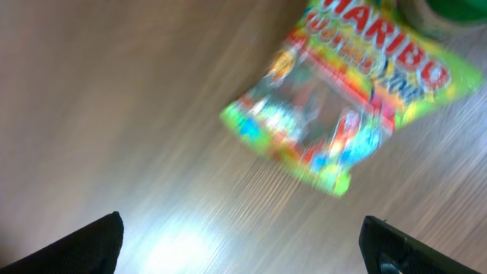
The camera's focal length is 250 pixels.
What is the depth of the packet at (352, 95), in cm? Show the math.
True size ≈ 15.8 cm
Opposite edges: (291, 172), (407, 27)
Size in the image = √((407 - 291)² + (172 - 27)²) = 186 px
Depth = focal length · true size / size in the image = 250 · 15.8 / 186 = 21.2 cm
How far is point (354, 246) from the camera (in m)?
0.255
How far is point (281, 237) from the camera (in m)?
0.266
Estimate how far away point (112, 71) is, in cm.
28.0
